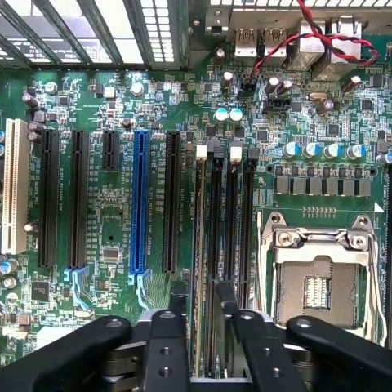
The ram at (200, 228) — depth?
20.8cm.
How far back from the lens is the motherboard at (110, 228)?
21.0cm.
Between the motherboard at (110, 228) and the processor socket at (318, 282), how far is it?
13.9cm.
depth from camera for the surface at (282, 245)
20.7cm.
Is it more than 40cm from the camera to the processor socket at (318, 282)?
No.
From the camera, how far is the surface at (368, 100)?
21.5cm.
